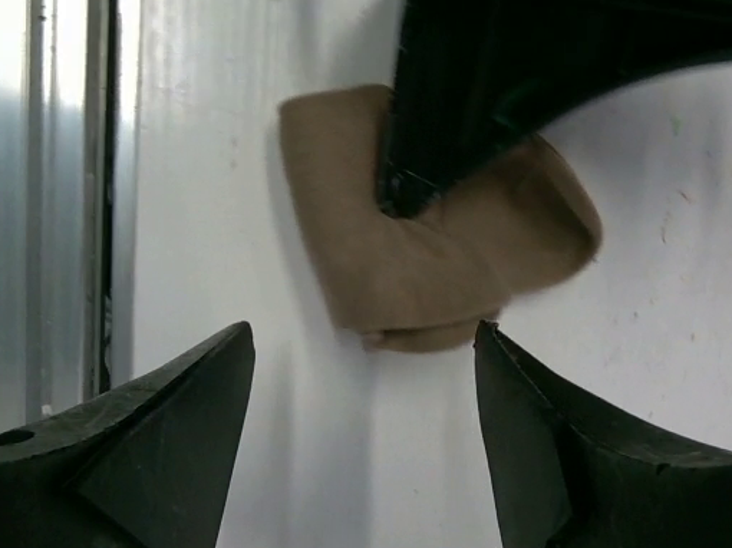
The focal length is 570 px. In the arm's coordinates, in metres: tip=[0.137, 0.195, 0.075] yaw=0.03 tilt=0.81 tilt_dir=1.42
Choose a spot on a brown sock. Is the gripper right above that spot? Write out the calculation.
Brown sock: at (414, 284)
Spot straight below the gripper: (344, 312)
Gap right in the image ~ 0.022 m
Gap up in the image ~ 0.009 m
Image right, in the arm's axes = (cos(yaw), sin(yaw)) = (cos(0.03), sin(0.03)) = (1.000, 0.030)
Image up, in the arm's axes = (-sin(yaw), cos(yaw)) = (-0.030, 1.000)
Move = gap right * image right + gap up * image up = 0.022 * (1.000, 0.030) + 0.009 * (-0.030, 1.000) = (0.022, 0.010) m
Goal = tip + move = (0.137, 0.195) + (0.022, 0.010) = (0.159, 0.205) m
Length of the move = sqrt(0.022**2 + 0.010**2) = 0.024 m
Lined up (within 0.02 m)? 0.024 >= 0.02, so no
